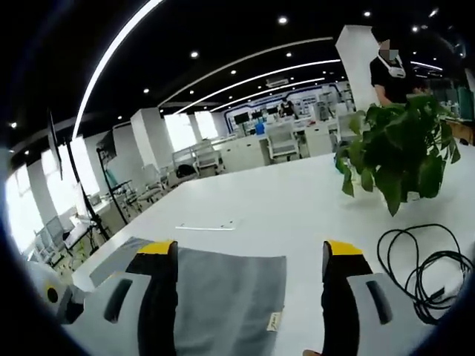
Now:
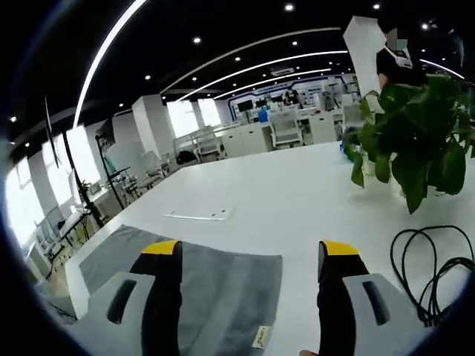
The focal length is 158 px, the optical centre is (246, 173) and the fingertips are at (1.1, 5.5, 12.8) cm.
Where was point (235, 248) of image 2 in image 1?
[245, 252]
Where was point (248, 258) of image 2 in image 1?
[257, 260]
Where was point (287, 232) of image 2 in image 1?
[289, 237]
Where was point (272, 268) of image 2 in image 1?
[278, 267]
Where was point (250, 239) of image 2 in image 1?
[257, 245]
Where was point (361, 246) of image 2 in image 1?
[359, 246]
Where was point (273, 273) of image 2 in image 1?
[279, 271]
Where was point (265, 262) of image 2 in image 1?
[272, 263]
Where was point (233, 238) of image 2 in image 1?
[242, 244]
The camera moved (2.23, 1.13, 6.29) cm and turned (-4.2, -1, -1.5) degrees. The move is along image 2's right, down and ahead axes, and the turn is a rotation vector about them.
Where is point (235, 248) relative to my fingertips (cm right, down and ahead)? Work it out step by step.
In image 1: (245, 252)
Lens distortion: small
Corrected for the turn = (245, 252) rotated by (4.2, 1, 1.5) degrees = (246, 238)
Parallax in x = 246 - 235 = 11 px
Pixels from centre = 246 - 246 = 0 px
Depth = (focal length * move right - pixels from centre * move ahead) / parallax = (158 * 2.23 - 0 * 6.29) / 11 = (352.34 - 0) / 11 = 352.34 / 11 = 32.0 cm
Right of the camera: about -2.3 cm
Down from the camera: about 16.5 cm
From the fingertips = (right, down, depth) - fingertips = (-2.3, 16.5, 32.0) - (1.1, 5.5, 12.8) = (-3.4, 11.0, 19.2) cm
Would the fingertips close on that exact spot? no
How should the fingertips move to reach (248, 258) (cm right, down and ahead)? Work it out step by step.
In image 1: (257, 260)
Lens distortion: too large to triangulate
Depth: about 28.4 cm
Right of the camera: about 0.4 cm
Down from the camera: about 17.1 cm
From the fingertips = (right, down, depth) - fingertips = (0.4, 17.1, 28.4) - (1.1, 5.5, 12.8) = (-0.7, 11.6, 15.6) cm
Would the fingertips close on that exact spot? no
